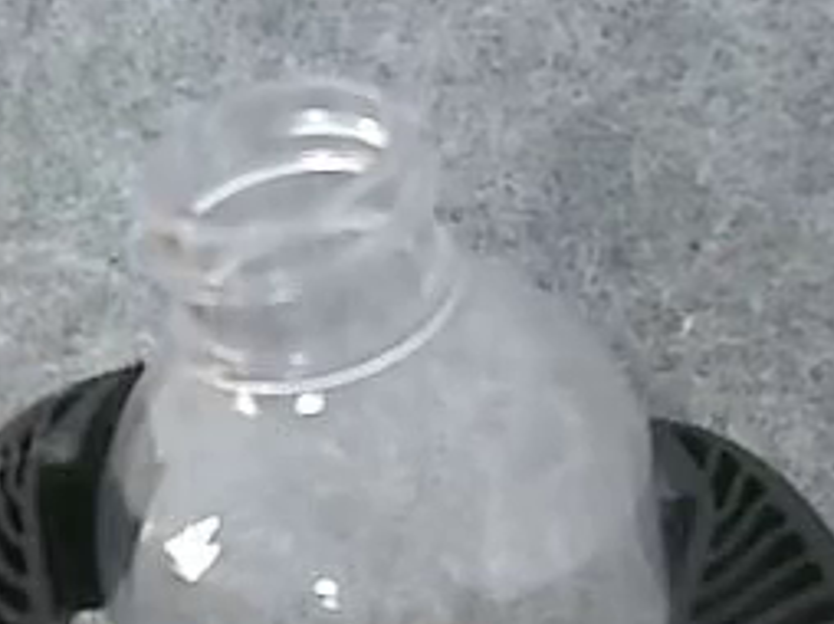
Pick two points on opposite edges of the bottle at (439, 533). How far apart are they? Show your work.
Physical span ~ 4.6 cm
Endpoints: (103, 533), (655, 533)
Span in pixels = 655 - 103 = 552 px
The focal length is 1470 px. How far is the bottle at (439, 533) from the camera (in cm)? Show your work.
Depth = focal length * physical span / span in pixels = 1470 * 4.6 / 552 = 12.2 cm
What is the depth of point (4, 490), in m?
0.115
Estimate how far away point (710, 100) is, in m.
0.220
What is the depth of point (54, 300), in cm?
23.6
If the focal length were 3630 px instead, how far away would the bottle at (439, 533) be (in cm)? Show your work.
Depth = focal length * physical span / span in pixels = 3630 * 4.6 / 552 = 30.2 cm
